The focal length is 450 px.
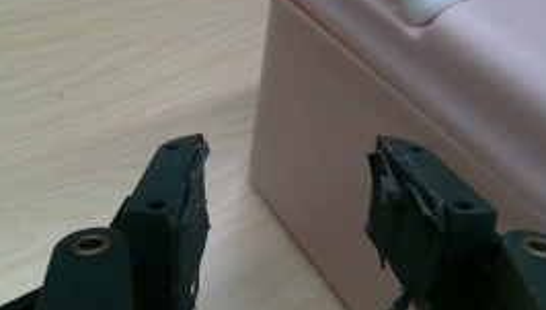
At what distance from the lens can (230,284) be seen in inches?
8.87

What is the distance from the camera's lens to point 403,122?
0.145 m

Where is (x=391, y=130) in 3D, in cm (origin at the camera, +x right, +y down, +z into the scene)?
(3.9, -0.8, 15.1)

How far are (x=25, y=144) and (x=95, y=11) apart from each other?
0.512ft

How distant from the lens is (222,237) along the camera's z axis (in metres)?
0.243

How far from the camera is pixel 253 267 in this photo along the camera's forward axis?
233 millimetres

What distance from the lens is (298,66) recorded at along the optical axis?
0.181 m

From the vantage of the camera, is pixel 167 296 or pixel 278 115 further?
pixel 278 115

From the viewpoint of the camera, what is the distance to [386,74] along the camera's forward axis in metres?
0.147

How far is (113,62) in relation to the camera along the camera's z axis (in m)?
0.328

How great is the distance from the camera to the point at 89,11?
0.368 meters

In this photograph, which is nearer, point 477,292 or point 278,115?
point 477,292

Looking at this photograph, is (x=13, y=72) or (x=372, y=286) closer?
(x=372, y=286)

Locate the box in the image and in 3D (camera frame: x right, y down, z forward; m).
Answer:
(477, 109), at (0.058, -0.013, 0.129)

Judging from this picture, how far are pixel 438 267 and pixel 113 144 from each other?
0.236 metres

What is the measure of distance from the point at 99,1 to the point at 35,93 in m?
0.126

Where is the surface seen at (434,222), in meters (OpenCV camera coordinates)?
(0.028, 0.012, 0.078)
